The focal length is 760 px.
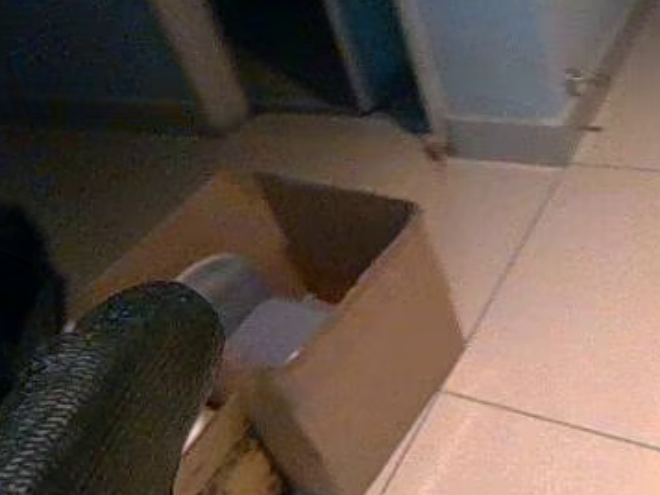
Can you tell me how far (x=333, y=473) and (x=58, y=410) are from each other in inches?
33.48

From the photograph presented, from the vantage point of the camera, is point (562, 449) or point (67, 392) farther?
point (562, 449)

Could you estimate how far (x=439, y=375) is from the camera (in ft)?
3.26

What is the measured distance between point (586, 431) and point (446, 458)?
0.576 ft

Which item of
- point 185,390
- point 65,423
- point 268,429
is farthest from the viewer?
point 268,429

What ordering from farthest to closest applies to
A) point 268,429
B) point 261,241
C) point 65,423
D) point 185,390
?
point 261,241, point 268,429, point 185,390, point 65,423

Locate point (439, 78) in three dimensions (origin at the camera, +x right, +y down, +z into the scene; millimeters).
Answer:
(184, -284, 1269)

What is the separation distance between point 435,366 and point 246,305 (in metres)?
0.26

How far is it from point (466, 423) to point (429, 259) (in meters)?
0.22

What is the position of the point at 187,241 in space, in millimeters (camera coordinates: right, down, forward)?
(-191, -8, 1046)

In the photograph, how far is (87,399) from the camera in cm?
7.0

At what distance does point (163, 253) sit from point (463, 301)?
1.395 feet

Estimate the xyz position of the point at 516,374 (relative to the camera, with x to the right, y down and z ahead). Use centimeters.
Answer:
(24.6, 16.7, 97.6)

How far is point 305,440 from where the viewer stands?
848 mm

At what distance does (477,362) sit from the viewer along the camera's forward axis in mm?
1008

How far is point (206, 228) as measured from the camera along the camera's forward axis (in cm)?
106.4

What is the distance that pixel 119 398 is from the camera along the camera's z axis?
7.4 cm

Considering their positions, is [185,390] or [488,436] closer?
[185,390]

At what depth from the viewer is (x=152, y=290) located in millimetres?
100

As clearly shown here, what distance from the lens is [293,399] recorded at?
0.81 metres

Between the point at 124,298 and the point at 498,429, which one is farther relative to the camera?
the point at 498,429

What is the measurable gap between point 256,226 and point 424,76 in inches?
16.07

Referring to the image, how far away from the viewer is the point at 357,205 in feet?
3.18
